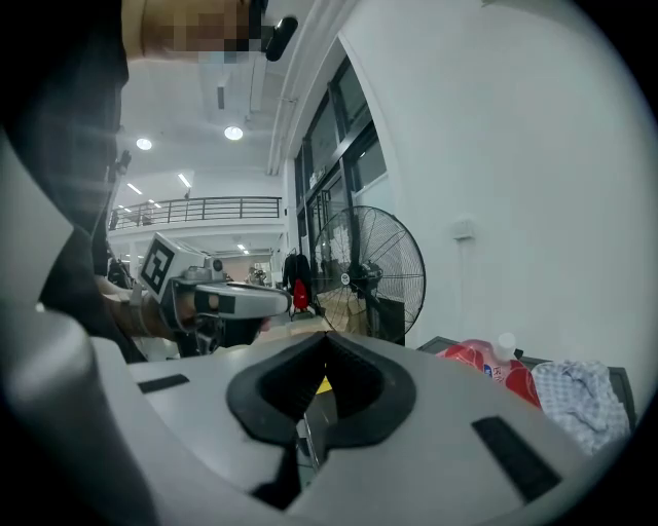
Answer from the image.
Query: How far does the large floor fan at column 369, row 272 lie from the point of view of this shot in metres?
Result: 0.83 metres.
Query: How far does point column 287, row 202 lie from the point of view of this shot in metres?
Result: 4.27 metres.
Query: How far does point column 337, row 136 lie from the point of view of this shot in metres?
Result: 2.00 metres.
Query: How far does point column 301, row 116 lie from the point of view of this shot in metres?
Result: 2.85 metres.
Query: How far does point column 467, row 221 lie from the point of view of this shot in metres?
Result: 0.56 metres.
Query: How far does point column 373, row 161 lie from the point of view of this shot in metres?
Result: 1.64 metres.
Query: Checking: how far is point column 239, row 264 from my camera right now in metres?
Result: 4.50 metres.
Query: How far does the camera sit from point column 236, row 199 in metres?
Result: 4.51 metres.
